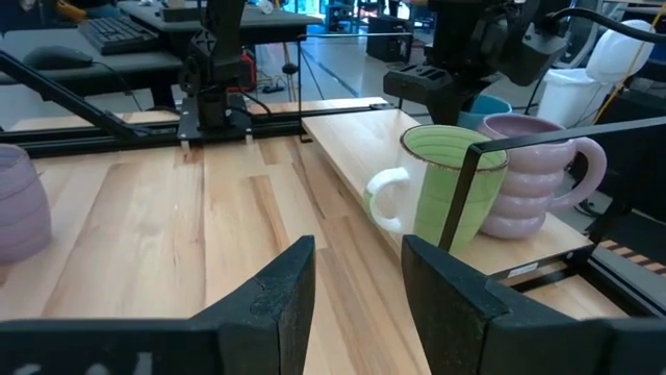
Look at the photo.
Could you estimate how far the blue mug @ (489, 104) is from the camera? Don't use digits. Forty centimetres.
Could you estimate how far the green mug @ (435, 144) is from the camera? Don't use digits. Thirty centimetres.
Could you estimate how far the ribbed lilac mug @ (24, 202) is from the camera? Don't use digits. Thirty-three centimetres.
Is the blue mug @ (489, 104) left or right of the gripper, and by how much? Don't use digits. Right by eighteen centimetres.
distance left right from fingers to the ribbed lilac mug @ (24, 202)? Don't use digits. Left by thirty-one centimetres.
What direction, left or right, puts the gripper in line with the green mug @ (435, 144)? Right.
